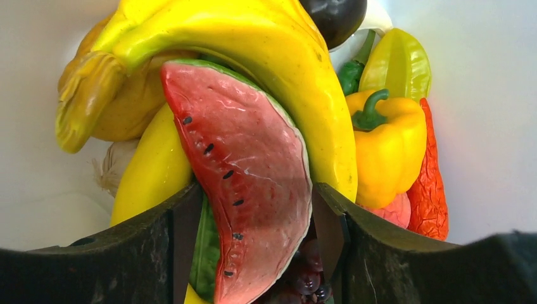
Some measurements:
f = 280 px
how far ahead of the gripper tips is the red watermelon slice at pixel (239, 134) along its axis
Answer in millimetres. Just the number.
10
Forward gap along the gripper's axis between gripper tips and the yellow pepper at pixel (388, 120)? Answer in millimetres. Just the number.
51
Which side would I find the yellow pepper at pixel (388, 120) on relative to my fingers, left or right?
right
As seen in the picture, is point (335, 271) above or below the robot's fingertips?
Below.
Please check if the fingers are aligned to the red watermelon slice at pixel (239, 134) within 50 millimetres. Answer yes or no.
Yes.
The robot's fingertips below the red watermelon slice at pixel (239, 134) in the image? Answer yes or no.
Yes.
